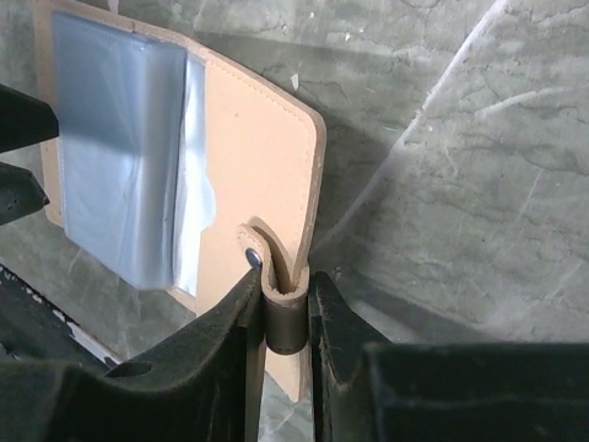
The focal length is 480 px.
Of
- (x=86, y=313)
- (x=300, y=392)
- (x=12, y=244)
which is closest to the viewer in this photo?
(x=300, y=392)

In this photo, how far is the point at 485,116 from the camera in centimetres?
11.5

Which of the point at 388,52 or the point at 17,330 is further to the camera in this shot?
the point at 17,330

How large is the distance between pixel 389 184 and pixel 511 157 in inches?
1.30

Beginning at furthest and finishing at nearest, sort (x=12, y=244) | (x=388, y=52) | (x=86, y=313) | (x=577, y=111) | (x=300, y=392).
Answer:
(x=12, y=244) > (x=86, y=313) > (x=300, y=392) > (x=388, y=52) > (x=577, y=111)

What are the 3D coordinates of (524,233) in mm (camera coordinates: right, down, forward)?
(57, 3, 118)

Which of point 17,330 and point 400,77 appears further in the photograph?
point 17,330

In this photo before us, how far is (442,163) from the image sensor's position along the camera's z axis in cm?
12.5

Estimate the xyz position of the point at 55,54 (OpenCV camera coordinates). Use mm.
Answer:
(-92, -64, 187)

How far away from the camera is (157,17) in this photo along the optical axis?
0.17m

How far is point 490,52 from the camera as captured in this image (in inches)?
4.34

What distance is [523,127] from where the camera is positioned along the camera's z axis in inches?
4.36

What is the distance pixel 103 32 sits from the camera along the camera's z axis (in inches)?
6.51

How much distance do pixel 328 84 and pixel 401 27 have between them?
0.03 m

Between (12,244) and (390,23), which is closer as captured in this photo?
(390,23)

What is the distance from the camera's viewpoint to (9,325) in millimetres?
323

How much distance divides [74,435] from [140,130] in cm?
14.3

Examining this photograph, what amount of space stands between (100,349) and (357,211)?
0.611 ft

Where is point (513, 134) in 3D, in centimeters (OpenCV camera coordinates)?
(5.2, -2.1, 11.3)

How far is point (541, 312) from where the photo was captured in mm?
121

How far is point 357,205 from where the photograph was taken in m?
0.14

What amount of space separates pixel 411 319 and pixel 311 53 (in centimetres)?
8.3

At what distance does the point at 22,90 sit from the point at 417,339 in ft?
0.69
